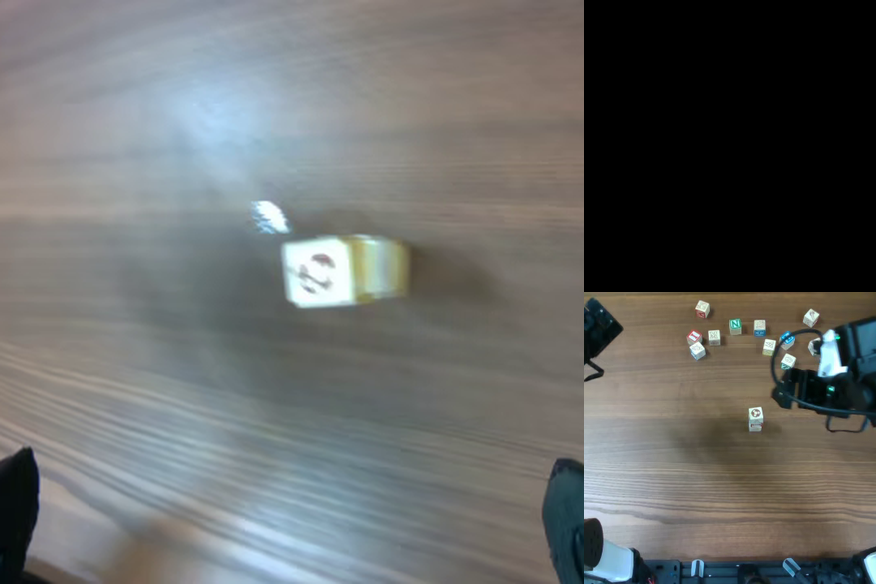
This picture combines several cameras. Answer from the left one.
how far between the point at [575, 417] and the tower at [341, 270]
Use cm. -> 15.8
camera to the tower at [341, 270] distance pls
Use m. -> 0.245
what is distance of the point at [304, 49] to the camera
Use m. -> 0.342
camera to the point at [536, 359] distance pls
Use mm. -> 292
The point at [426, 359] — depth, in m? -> 0.320
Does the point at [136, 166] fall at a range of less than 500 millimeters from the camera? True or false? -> true
